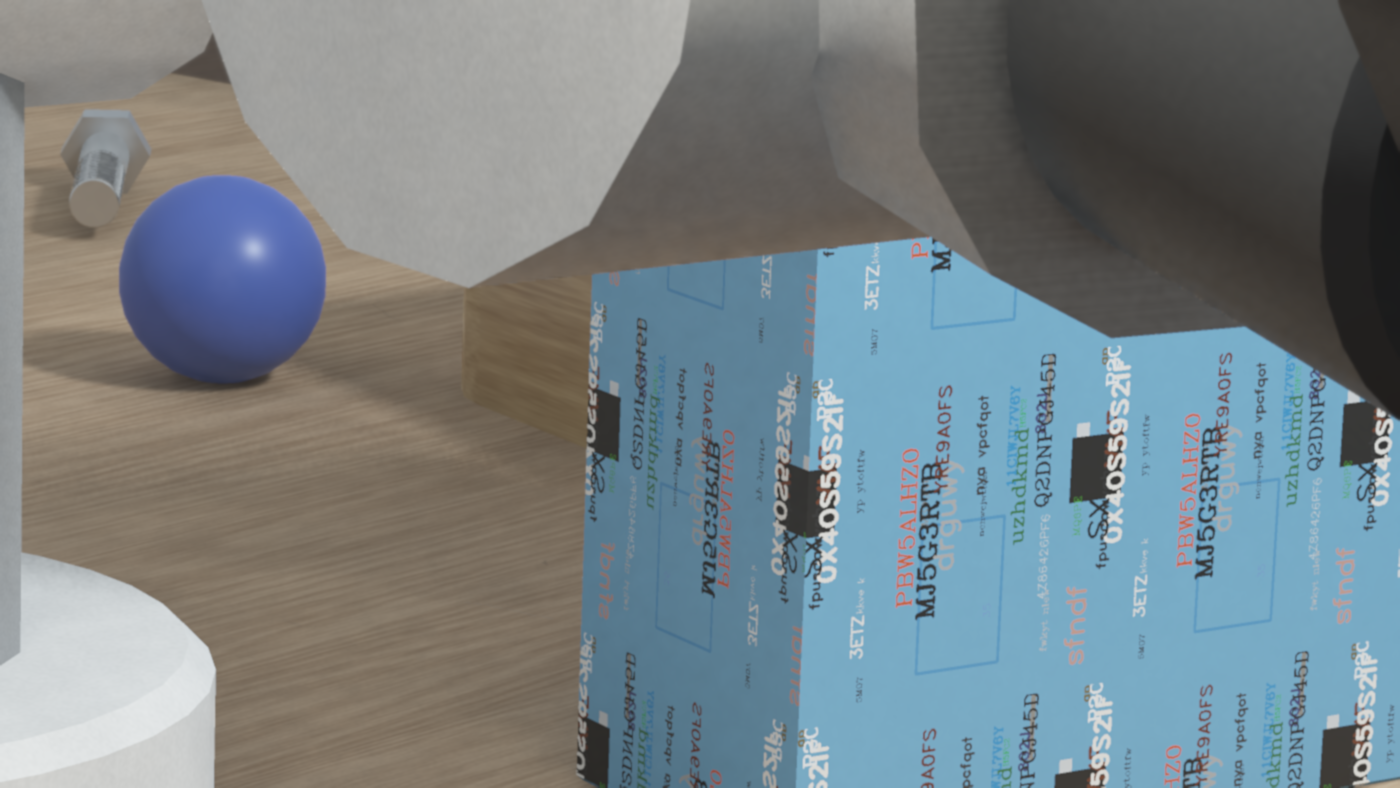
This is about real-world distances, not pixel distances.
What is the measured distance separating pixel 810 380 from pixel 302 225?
1.096 ft

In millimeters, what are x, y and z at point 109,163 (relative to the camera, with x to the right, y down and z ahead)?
(-138, -54, 1283)

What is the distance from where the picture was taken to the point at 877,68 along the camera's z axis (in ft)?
1.711

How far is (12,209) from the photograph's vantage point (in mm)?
785

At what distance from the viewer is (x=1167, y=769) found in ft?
2.813

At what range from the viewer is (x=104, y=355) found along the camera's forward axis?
1153 mm

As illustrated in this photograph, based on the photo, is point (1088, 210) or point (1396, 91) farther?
point (1088, 210)

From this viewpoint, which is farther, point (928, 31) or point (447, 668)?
point (447, 668)

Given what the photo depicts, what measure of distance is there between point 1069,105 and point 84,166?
31.24 inches

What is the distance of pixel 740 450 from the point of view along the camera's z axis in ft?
2.695

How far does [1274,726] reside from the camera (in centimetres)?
86.8

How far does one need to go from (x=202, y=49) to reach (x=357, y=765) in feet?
0.453

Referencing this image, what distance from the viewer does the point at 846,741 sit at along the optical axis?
0.821 metres

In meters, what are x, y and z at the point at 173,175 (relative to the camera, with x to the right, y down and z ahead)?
(-0.130, -0.054, 1.348)

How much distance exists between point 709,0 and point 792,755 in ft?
1.022

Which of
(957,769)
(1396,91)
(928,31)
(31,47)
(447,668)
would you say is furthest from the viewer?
(447,668)

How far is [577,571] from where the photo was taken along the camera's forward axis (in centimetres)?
99.5
